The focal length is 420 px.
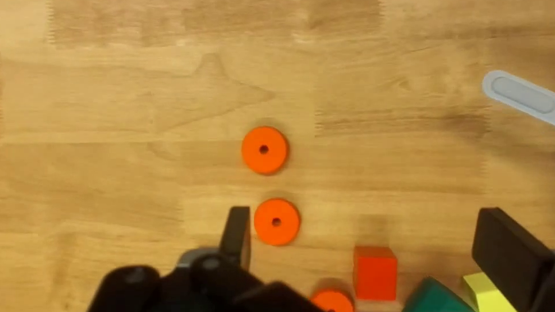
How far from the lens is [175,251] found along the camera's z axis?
350 millimetres

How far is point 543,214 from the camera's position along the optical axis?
0.32m

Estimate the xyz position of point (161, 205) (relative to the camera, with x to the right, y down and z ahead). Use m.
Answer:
(-0.096, 0.041, 0.350)

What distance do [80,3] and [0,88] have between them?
100mm

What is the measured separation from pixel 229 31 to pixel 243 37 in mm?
13

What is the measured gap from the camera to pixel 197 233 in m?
0.35

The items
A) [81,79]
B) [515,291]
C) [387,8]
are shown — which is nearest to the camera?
[515,291]

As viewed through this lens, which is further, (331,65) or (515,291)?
(331,65)

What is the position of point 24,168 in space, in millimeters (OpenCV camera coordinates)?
(-214, 10, 361)

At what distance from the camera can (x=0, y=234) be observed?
36.4 centimetres

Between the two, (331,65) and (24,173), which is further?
(24,173)

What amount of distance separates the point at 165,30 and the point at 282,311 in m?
0.31

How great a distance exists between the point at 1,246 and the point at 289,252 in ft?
0.81

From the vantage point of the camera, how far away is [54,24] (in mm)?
357

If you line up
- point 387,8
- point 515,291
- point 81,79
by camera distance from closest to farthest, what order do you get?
point 515,291, point 387,8, point 81,79

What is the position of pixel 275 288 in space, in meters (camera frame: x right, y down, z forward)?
(0.000, 0.030, 0.095)

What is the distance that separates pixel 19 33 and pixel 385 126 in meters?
0.31

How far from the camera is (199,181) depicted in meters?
0.35

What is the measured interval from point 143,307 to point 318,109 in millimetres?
261

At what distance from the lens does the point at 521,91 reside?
0.27 meters

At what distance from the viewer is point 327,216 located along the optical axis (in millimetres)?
339

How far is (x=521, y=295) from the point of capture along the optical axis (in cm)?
12.8

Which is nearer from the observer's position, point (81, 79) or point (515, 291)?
point (515, 291)
